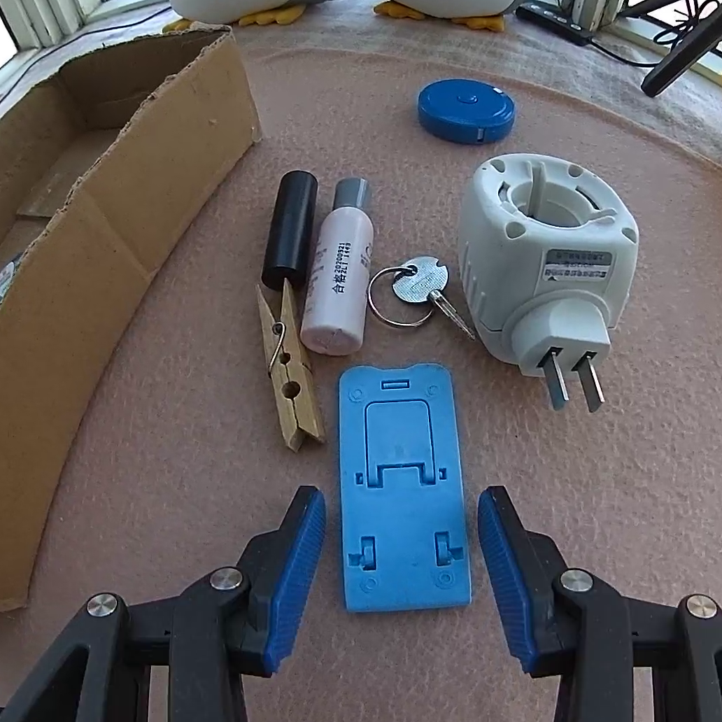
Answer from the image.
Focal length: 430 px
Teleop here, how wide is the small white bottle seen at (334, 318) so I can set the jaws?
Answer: 19 mm
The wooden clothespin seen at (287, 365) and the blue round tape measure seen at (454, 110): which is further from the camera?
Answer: The blue round tape measure
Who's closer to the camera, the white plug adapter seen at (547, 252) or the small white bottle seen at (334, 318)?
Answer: The white plug adapter
